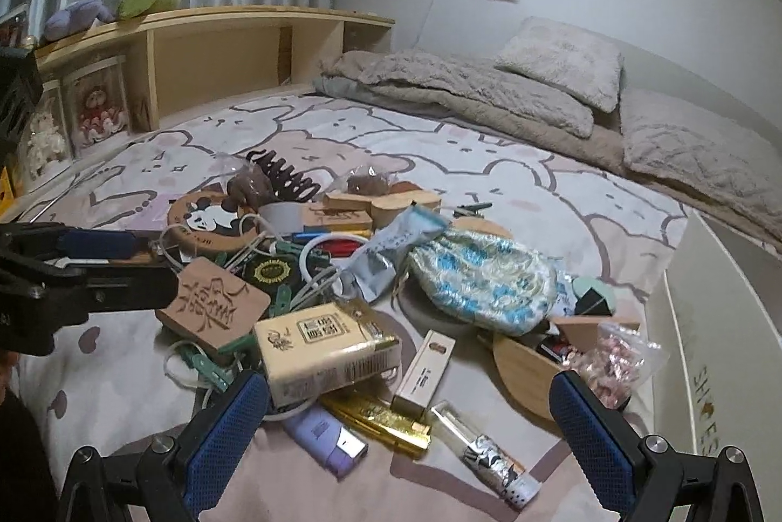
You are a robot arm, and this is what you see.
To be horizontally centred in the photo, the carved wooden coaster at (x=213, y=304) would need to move right.
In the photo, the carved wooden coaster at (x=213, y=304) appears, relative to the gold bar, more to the left.
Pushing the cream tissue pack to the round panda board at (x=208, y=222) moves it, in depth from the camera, farther
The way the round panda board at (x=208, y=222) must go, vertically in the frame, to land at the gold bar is down.
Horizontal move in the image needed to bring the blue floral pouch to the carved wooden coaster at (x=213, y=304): left.
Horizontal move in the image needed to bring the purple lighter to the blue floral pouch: right.
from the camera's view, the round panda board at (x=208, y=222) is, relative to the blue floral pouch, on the left.
